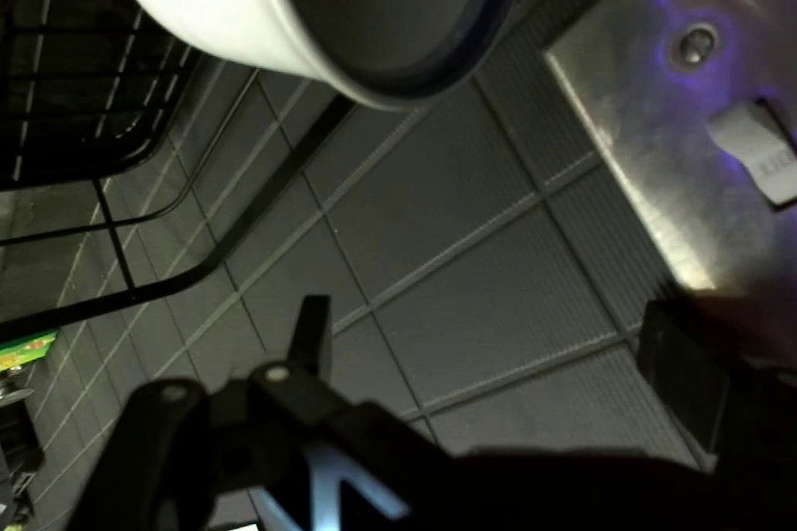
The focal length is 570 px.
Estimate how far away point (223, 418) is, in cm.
10.8
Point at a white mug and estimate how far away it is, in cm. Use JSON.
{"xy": [228, 18], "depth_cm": 12.7}
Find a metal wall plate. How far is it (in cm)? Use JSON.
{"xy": [631, 119], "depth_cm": 14.7}
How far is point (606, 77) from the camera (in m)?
0.149
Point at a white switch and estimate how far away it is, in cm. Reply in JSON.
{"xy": [764, 155], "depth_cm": 12.5}
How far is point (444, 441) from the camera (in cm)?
23.4
